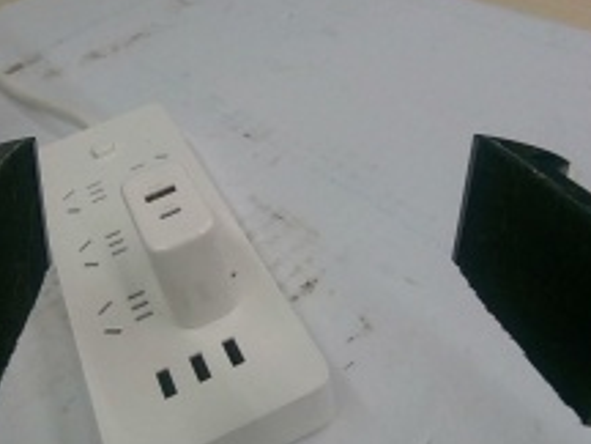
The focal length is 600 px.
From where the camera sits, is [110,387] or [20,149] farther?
[110,387]

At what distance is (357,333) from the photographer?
263mm

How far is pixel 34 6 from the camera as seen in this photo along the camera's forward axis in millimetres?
555

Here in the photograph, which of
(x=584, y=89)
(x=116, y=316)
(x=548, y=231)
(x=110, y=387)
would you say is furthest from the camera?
(x=584, y=89)

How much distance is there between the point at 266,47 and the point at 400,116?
0.131m

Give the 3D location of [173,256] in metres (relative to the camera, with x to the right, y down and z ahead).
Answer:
(-0.044, 0.012, 0.209)

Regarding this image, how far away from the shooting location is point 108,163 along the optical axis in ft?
1.040

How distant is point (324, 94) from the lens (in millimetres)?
390

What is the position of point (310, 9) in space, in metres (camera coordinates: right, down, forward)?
(0.010, -0.168, 0.473)

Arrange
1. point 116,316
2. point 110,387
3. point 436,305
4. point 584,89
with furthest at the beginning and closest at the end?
point 584,89, point 436,305, point 116,316, point 110,387

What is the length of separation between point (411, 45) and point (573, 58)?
97mm

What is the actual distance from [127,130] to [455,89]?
0.652ft

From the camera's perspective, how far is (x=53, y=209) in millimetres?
295

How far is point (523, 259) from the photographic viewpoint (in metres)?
0.100

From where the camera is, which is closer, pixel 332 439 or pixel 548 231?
pixel 548 231

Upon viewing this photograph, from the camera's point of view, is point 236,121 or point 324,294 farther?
point 236,121

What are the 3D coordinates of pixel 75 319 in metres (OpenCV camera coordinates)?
(-0.094, 0.042, 0.245)

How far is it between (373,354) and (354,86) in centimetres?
19.8

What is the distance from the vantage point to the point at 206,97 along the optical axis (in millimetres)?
403

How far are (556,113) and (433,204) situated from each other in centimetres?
9.7

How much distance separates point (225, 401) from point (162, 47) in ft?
1.084

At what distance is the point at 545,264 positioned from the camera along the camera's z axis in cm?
9.5

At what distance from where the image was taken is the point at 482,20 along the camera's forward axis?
428 mm
